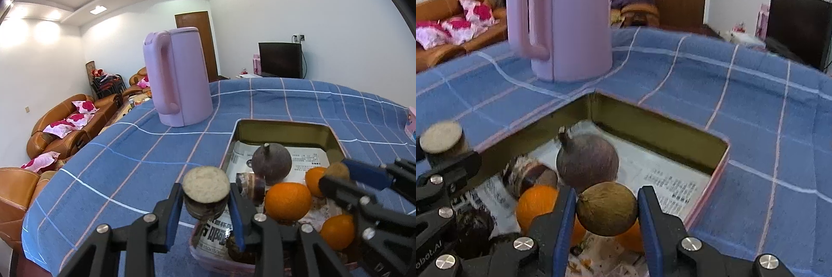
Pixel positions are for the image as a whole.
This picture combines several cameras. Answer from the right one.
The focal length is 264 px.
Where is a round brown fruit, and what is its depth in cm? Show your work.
Location: (607, 208)
Edge pixels: (604, 181), (609, 237)
Size in the image = sqrt((609 - 604)^2 + (237 - 181)^2) = 56 px
True size ≈ 2.5 cm
Depth = focal length * true size / size in the image = 264 * 2.5 / 56 = 11.8 cm
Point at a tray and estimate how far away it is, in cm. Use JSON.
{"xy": [656, 131], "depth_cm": 23.7}
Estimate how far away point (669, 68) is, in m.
0.391
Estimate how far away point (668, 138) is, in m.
0.231
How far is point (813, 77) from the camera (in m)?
0.285
